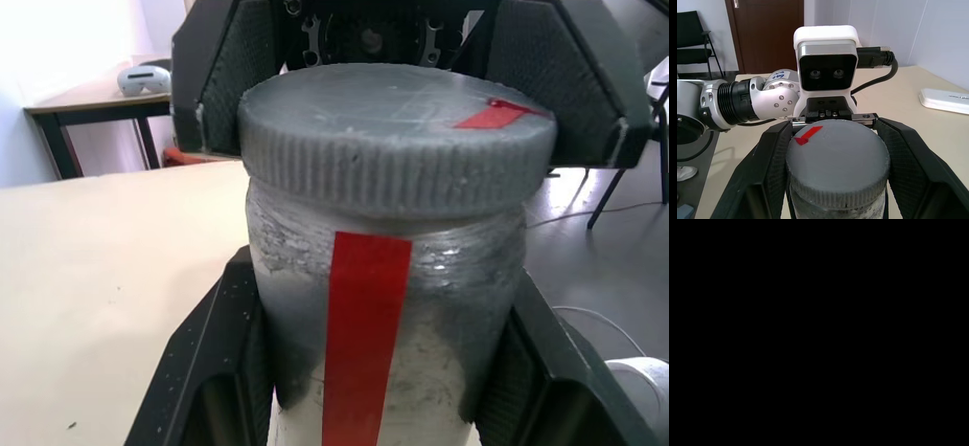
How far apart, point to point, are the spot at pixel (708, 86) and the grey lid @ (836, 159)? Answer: 20.1 centimetres
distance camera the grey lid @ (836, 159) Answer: 7.7 centimetres
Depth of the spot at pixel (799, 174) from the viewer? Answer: 7.1 centimetres
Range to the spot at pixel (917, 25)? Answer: 81.4 centimetres
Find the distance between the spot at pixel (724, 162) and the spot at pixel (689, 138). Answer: 11.1 centimetres
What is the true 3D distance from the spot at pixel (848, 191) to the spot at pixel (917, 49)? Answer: 94.5 centimetres
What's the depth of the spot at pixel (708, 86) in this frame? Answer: 21.1 centimetres
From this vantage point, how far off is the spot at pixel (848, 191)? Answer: 6.5 centimetres
